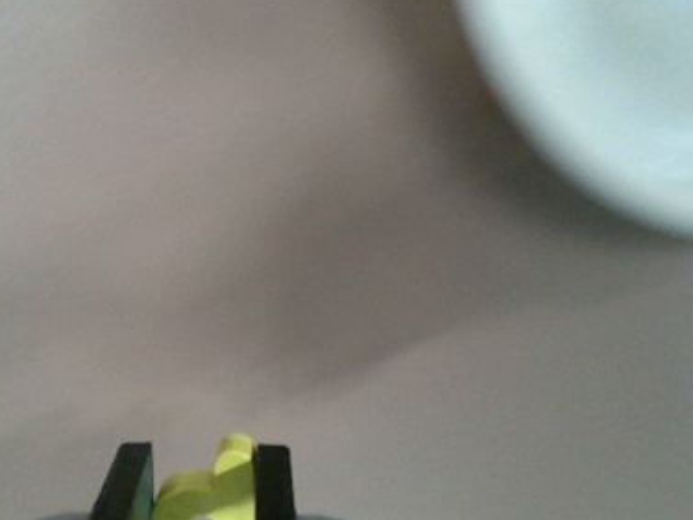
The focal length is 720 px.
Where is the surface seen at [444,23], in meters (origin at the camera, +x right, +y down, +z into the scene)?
(0.025, -0.063, 0.191)

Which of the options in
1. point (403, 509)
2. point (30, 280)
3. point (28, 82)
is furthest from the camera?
point (403, 509)

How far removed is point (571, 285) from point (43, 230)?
0.160m

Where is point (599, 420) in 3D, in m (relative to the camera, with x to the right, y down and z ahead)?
(0.084, 0.054, 0.255)

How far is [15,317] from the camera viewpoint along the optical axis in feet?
0.670

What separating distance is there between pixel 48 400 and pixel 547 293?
6.27 inches

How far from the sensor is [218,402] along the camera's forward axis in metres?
0.228

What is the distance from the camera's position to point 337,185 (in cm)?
20.5

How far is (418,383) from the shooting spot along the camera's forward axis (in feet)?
0.777

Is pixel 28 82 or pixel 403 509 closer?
pixel 28 82

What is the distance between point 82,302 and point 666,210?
0.167 meters

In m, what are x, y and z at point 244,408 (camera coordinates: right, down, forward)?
(-0.033, 0.047, 0.230)

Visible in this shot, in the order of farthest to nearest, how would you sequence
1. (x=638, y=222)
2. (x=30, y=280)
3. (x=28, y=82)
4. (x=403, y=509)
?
(x=403, y=509) → (x=638, y=222) → (x=30, y=280) → (x=28, y=82)

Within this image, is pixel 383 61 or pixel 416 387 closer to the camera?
pixel 383 61

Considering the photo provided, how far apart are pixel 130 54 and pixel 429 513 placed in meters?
0.184

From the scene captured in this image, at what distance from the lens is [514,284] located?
22.7 centimetres

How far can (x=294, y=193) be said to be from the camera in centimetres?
20.3

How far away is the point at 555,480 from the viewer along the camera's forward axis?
26.2 centimetres

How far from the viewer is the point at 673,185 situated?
0.680 ft

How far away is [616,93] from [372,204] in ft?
0.234

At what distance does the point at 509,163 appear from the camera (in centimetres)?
21.0

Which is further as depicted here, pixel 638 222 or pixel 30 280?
pixel 638 222

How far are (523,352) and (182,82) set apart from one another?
5.36 inches
